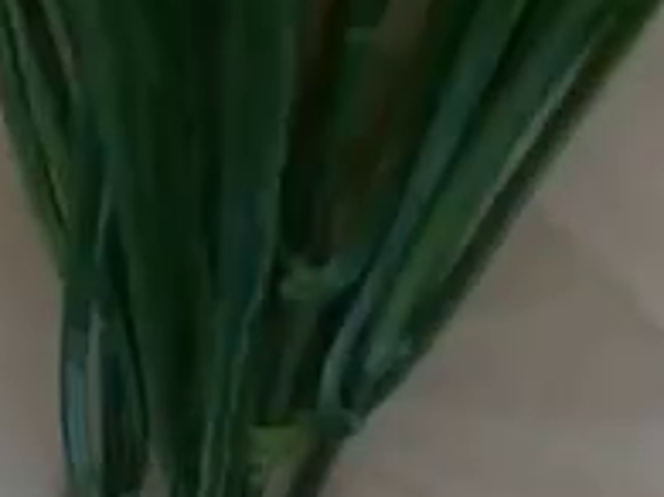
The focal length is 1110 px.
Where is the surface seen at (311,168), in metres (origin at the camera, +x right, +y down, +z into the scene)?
(-0.002, -0.006, 0.087)

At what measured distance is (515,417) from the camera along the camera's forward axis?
0.317 ft

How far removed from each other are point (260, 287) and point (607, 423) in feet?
0.11

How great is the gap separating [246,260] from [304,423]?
0.052 feet

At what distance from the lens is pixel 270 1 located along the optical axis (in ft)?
0.27

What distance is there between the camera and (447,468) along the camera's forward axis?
0.323ft

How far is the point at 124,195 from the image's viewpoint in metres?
0.08

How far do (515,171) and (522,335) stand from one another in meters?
0.01

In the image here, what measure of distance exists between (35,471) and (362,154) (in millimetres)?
41

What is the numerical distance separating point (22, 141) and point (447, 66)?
0.103ft

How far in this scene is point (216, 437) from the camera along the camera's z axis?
0.305ft

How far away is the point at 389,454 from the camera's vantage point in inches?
3.86

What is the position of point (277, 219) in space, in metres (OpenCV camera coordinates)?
(-0.005, -0.002, 0.087)

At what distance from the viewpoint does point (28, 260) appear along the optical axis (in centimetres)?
8.4

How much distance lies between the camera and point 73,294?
87 mm

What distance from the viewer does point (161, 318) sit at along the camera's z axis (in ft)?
0.29

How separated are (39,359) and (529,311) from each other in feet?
0.13

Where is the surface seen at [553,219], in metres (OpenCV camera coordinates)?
(0.016, -0.002, 0.090)
